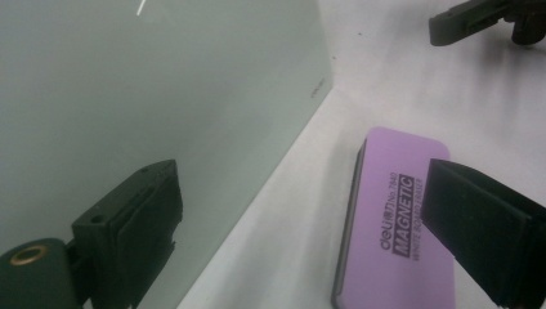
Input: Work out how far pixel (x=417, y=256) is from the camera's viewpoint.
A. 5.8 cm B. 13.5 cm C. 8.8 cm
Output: B
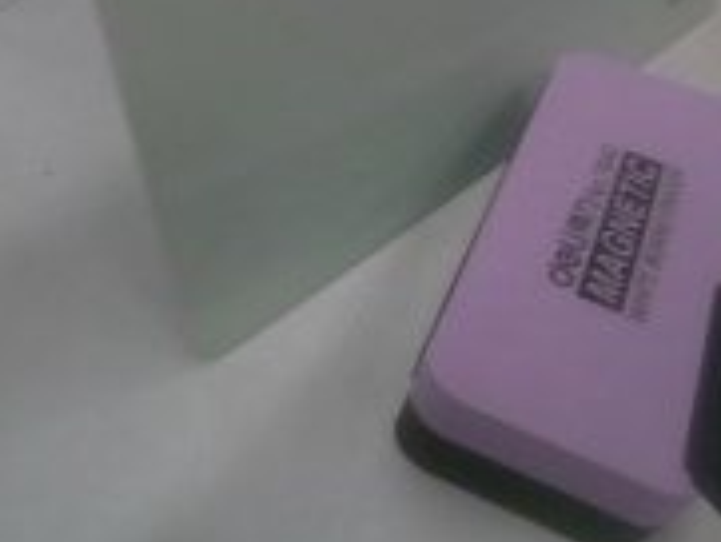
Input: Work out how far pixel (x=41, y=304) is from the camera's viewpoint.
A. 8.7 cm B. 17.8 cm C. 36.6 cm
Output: B
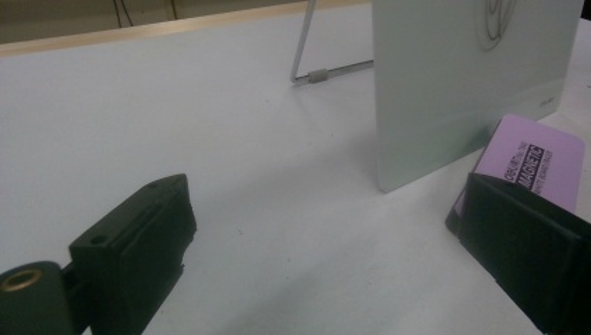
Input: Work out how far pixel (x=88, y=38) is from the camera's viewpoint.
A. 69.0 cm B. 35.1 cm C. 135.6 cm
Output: B
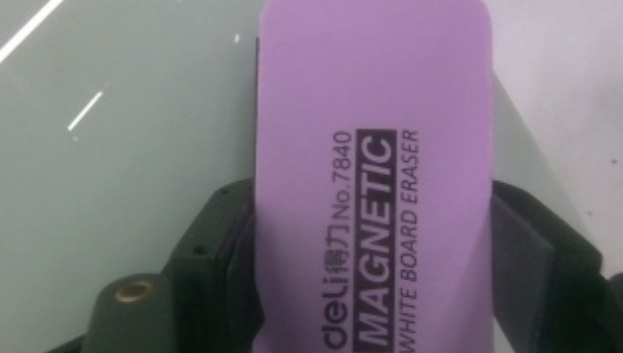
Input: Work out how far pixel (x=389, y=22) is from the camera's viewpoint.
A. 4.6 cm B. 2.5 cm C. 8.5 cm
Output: C
